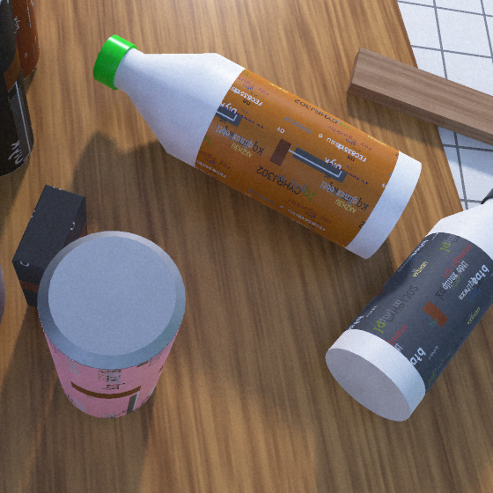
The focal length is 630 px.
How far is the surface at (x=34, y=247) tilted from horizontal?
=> 0 degrees
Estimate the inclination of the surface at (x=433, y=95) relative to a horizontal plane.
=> 0 degrees
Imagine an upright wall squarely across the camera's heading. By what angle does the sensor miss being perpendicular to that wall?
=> 26 degrees
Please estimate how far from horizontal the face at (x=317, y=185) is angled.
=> 46 degrees
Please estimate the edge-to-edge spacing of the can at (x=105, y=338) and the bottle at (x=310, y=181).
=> 9.8 cm
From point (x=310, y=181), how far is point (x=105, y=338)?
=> 17.3 cm
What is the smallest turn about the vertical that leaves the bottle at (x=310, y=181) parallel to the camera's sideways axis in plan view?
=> 26 degrees
